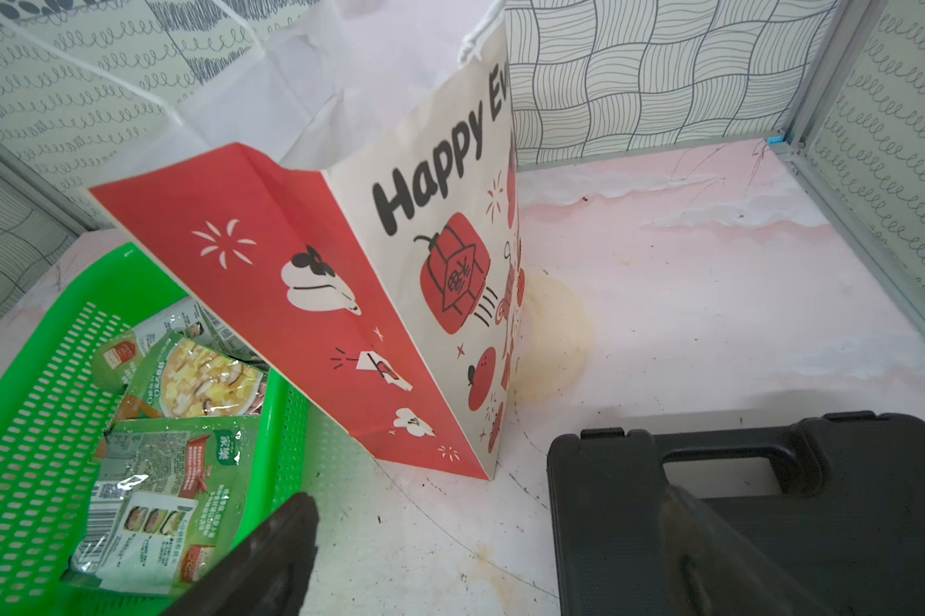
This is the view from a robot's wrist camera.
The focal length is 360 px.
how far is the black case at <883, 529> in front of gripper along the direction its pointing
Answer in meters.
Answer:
About 0.06 m, forward only.
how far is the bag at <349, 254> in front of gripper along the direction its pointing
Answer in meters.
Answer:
About 0.06 m, forward only.
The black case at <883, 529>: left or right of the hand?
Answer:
That's right.
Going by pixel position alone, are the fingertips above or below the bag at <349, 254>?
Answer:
In the shot, the fingertips are below the bag at <349, 254>.
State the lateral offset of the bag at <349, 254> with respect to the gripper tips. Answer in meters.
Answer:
I'd say 0.05 m to the left.
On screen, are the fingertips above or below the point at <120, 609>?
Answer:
The fingertips appear above the point at <120, 609> in the image.
